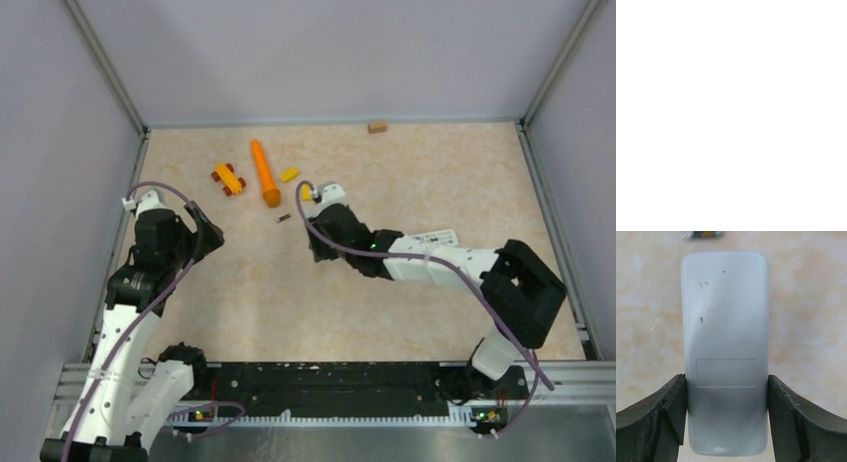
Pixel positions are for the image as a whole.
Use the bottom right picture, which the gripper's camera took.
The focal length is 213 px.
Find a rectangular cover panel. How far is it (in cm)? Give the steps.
Location: (725, 373)
Edge pixels: (696, 373), (756, 373)
Apparent size = 756 - 696 = 60 px
Real size ~ 3.6 cm
Depth = focal length * real size / apparent size = 213 * 3.6 / 60 = 12.8 cm
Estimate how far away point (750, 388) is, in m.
0.131
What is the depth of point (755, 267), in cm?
12.3
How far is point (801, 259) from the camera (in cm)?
23.3
